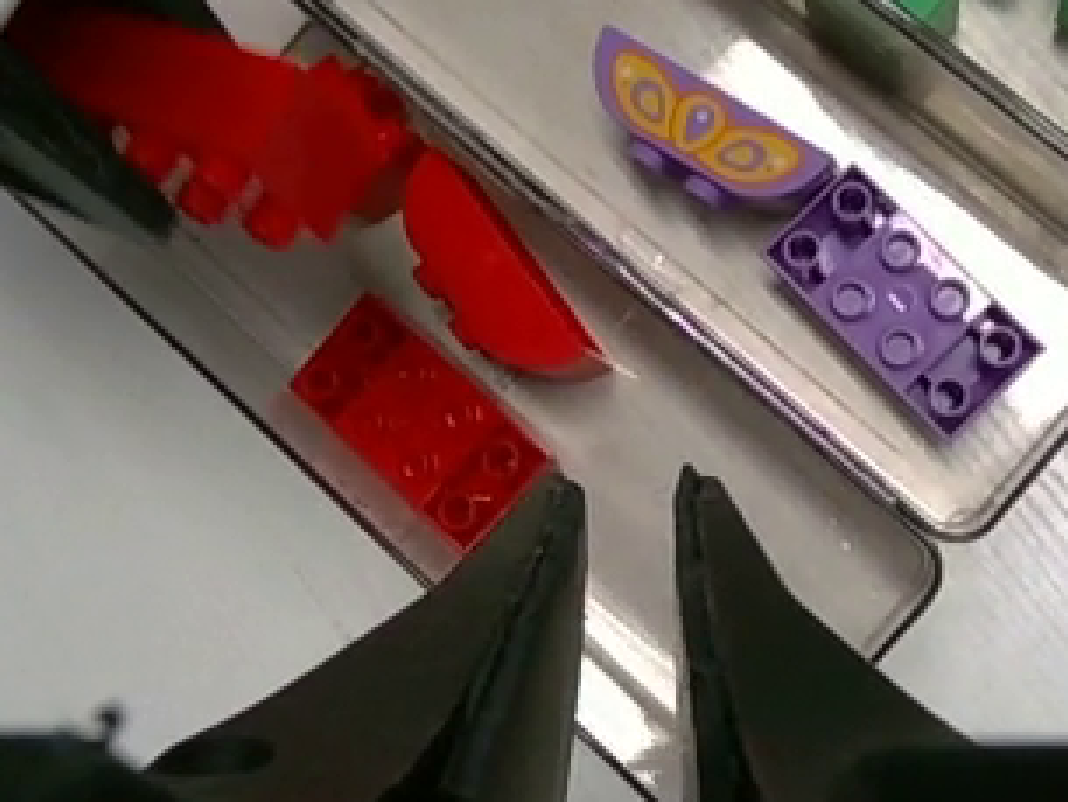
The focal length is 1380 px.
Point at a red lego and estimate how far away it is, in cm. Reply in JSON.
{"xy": [379, 379], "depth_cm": 33.8}
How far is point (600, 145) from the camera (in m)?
0.356
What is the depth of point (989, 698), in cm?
32.4
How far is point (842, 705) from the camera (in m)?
0.086
